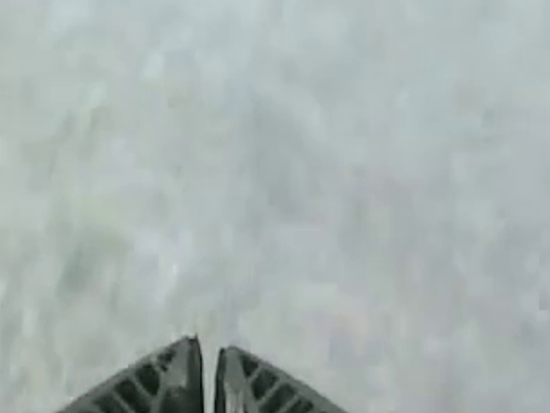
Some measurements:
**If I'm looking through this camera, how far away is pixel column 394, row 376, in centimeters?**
25.5 centimeters or so.

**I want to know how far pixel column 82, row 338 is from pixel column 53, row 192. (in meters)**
They're about 0.054 meters apart.

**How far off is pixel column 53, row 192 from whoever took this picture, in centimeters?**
26.8 centimeters, roughly.

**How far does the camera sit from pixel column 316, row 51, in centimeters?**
It's about 34.2 centimeters away.

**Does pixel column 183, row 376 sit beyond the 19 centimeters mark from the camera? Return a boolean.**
False

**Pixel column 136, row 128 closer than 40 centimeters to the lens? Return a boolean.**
True

